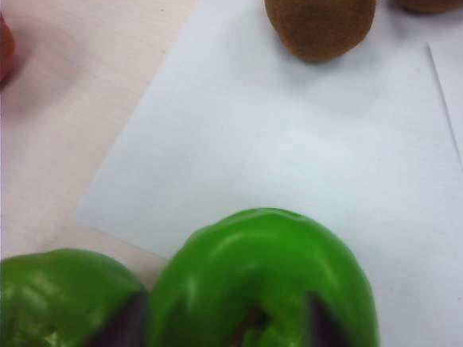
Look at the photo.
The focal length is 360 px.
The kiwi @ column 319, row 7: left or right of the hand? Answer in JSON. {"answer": "right"}
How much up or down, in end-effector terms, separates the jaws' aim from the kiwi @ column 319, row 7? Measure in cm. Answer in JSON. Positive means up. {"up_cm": 5.0}
